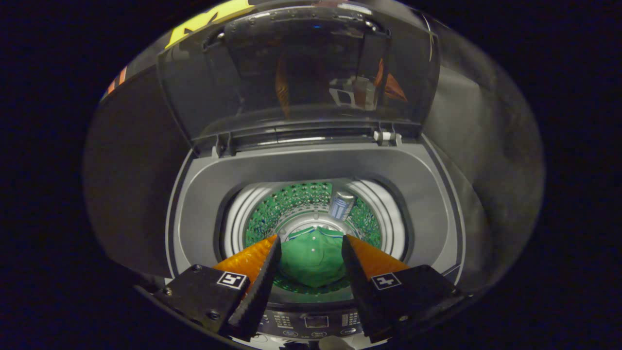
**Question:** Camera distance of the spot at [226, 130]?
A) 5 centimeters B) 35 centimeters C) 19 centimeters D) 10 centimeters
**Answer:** C

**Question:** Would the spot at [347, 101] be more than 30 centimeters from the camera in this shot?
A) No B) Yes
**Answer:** A

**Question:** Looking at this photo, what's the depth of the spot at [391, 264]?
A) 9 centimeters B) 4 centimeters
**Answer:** A

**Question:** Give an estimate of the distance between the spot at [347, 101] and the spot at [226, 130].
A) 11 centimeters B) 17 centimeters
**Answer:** B

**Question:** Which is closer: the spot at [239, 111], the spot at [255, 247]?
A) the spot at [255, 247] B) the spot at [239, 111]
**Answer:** A

